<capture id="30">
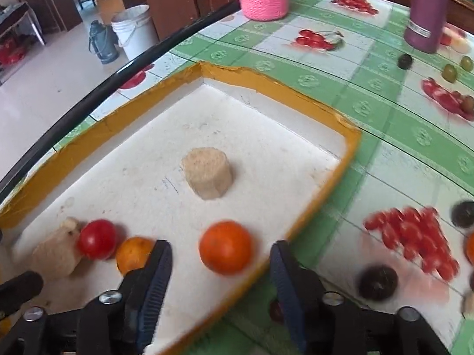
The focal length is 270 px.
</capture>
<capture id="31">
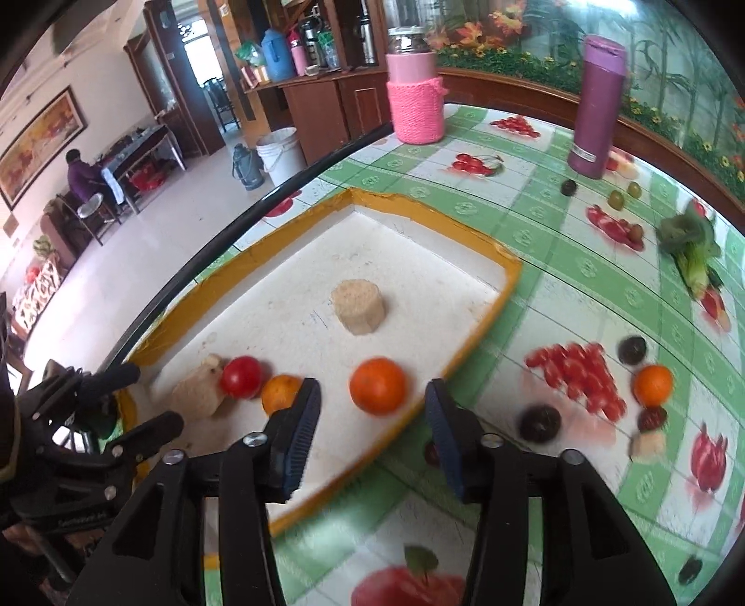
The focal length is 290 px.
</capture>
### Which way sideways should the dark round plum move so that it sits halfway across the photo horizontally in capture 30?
left

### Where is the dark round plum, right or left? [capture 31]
right

